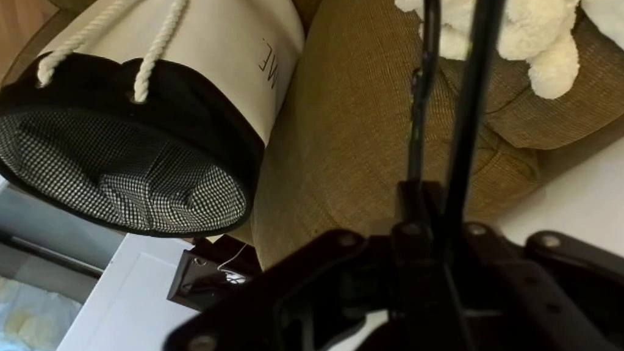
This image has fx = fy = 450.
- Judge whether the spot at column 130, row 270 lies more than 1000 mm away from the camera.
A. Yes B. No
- A
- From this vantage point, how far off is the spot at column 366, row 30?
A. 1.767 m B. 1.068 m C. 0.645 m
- C
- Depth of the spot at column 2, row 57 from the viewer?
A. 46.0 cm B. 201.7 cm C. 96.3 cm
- B
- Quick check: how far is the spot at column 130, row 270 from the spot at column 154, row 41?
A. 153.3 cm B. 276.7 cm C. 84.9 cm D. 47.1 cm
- B
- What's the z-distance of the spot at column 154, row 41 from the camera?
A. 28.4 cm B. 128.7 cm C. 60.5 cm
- C
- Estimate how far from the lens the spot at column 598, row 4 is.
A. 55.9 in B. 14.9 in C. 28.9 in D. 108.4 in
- B
